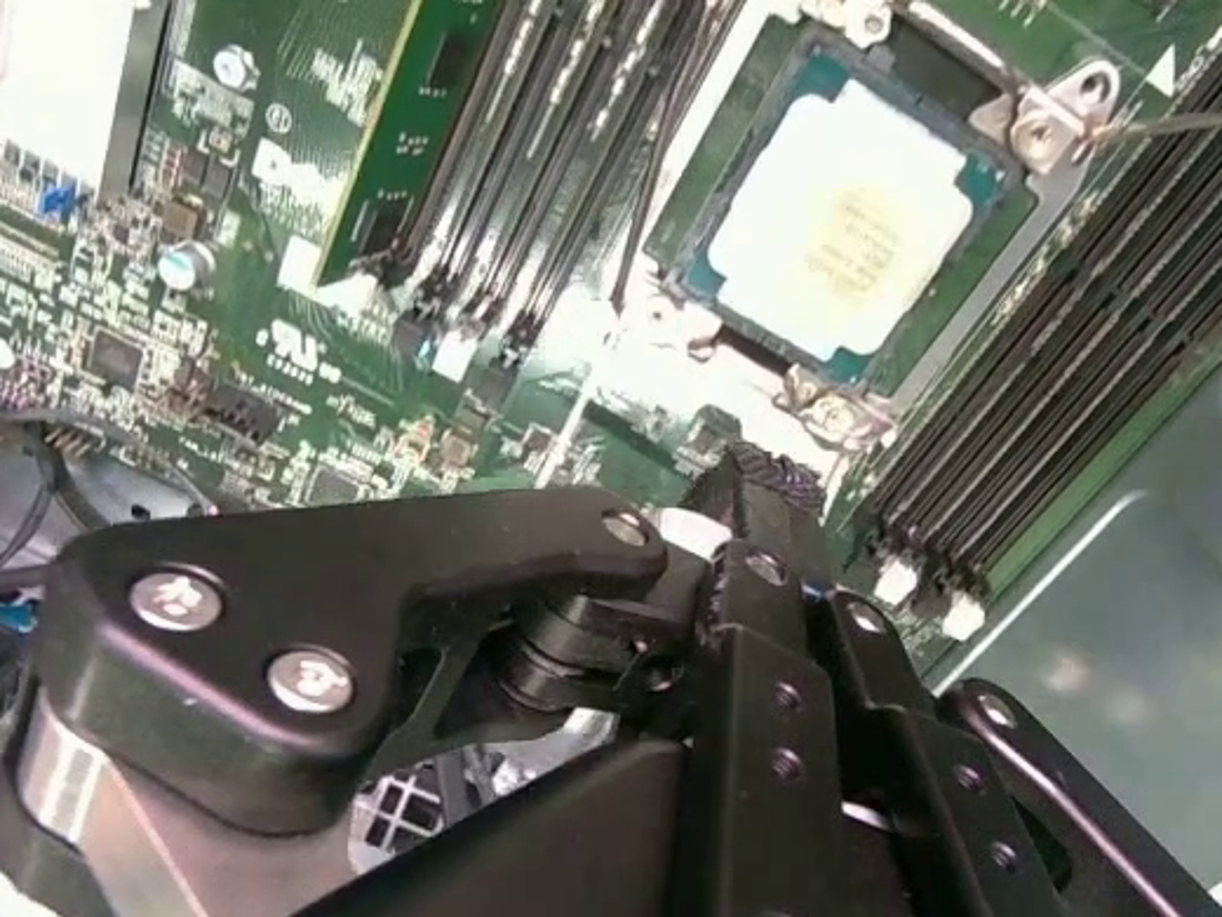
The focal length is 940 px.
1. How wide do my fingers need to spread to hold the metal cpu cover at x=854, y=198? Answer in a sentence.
I'd estimate 4.7 centimeters.
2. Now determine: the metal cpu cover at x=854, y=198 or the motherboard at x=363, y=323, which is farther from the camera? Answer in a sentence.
The motherboard is deeper.
